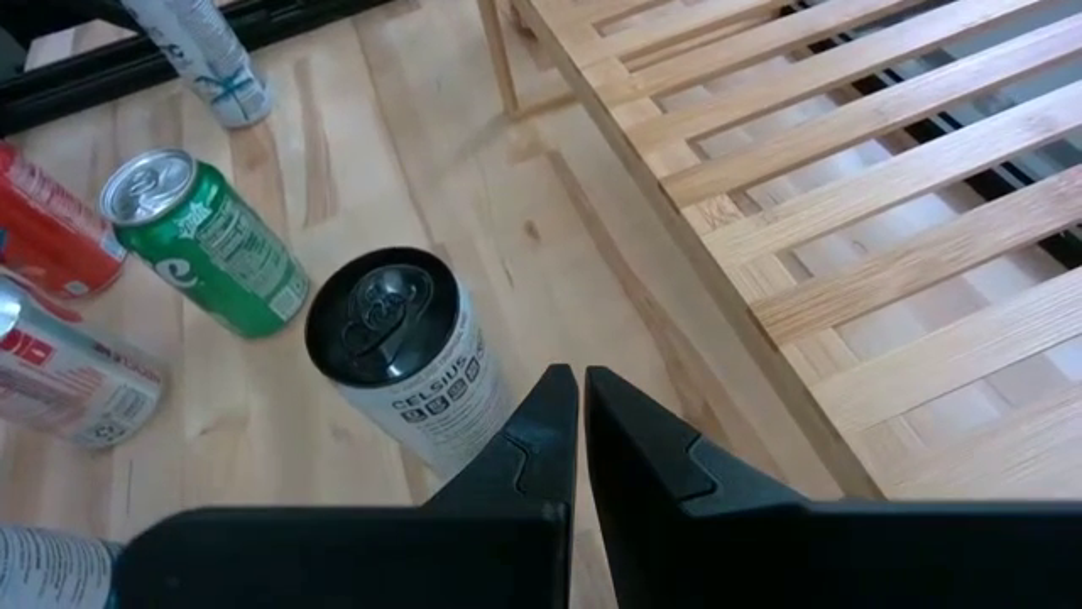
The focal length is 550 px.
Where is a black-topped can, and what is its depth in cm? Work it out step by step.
Pixel: (393, 330)
Endpoints: (359, 409), (469, 299)
Apparent size = sqrt((469 - 359)^2 + (409 - 299)^2) = 156 px
Physical size: about 5.2 cm
Distance from the camera = focal length * physical size / apparent size = 550 * 5.2 / 156 = 18.3 cm
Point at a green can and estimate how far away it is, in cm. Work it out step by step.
Pixel: (190, 227)
Endpoints: (171, 283), (242, 200)
Apparent size = sqrt((242 - 171)^2 + (283 - 200)^2) = 109 px
Physical size: about 6.2 cm
Distance from the camera = focal length * physical size / apparent size = 550 * 6.2 / 109 = 31.3 cm
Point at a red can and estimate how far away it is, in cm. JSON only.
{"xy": [61, 251], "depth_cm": 38.8}
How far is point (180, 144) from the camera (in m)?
0.512
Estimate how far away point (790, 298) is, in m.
0.156
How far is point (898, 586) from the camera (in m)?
0.035
